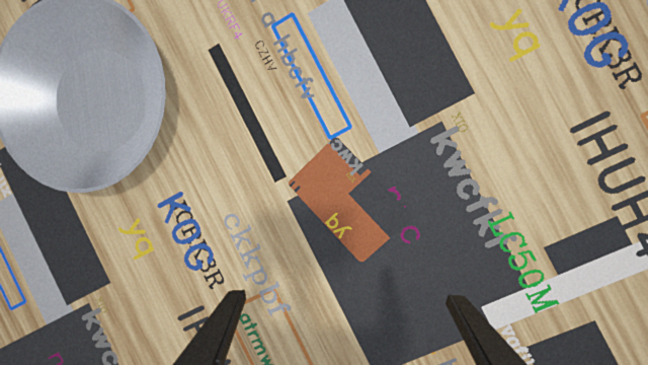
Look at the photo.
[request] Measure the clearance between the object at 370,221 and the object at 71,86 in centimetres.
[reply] 10.3
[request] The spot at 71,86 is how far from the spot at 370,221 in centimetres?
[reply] 27.8
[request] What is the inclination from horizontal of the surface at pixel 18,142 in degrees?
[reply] 36
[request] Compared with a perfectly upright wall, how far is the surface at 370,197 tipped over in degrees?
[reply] 90
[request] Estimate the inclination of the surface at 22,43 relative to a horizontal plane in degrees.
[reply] 36
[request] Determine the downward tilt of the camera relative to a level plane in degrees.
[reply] 83
